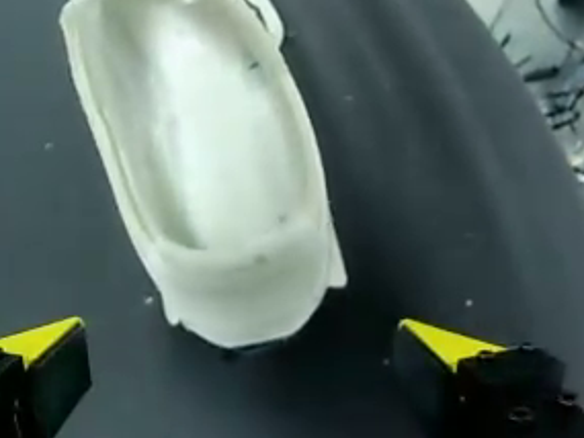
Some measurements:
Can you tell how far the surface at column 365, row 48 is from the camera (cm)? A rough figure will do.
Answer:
Depth: 25 cm.
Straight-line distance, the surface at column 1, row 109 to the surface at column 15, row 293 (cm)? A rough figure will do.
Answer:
Roughly 13 cm in a straight line.
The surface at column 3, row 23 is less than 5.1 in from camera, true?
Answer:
Nope
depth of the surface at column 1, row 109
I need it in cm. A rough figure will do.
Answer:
Estimated at 24 cm.
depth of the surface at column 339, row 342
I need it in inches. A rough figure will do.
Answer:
The depth is 9 in.
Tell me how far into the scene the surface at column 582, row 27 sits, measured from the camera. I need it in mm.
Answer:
I'd estimate 747 mm.
